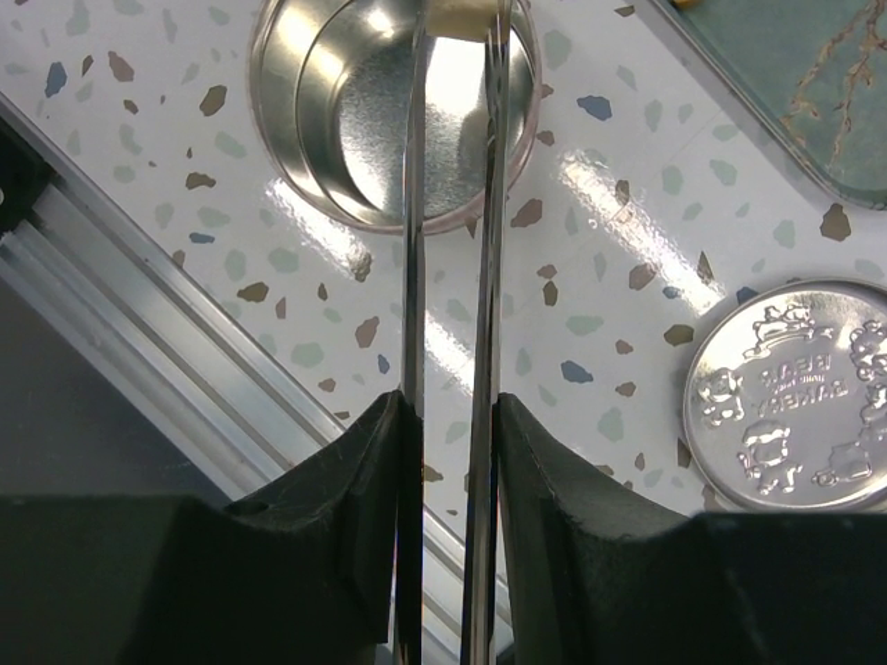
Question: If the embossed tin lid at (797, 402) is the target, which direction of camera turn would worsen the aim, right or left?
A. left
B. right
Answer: A

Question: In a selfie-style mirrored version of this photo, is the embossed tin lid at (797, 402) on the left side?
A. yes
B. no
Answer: A

